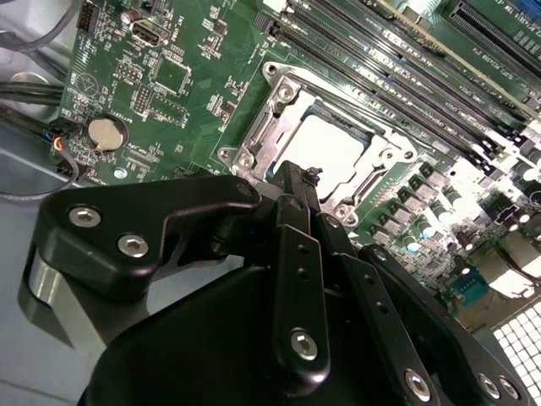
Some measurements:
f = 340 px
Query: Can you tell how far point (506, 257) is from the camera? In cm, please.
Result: 21.7 cm.
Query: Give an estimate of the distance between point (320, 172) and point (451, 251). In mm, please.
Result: 123 mm.
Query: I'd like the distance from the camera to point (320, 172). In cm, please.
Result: 18.7 cm.
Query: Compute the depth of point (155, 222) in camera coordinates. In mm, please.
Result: 79 mm.
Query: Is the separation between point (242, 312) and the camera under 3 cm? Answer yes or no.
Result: No.
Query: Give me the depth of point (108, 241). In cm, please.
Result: 6.8 cm.
